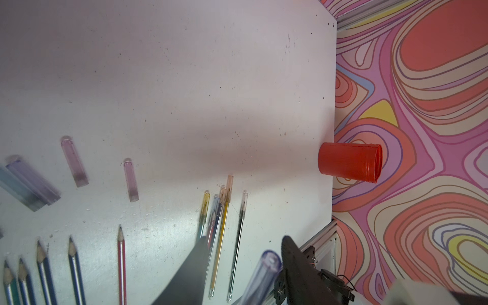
1. What's the distance to the bare red pencil seen at (x=121, y=243) from the camera position?
[1] 119 millimeters [2] 211 millimeters
[2]
2. State whether the bare red pencil seen at (x=121, y=243) appears left or right of the gripper.
[1] right [2] left
[2]
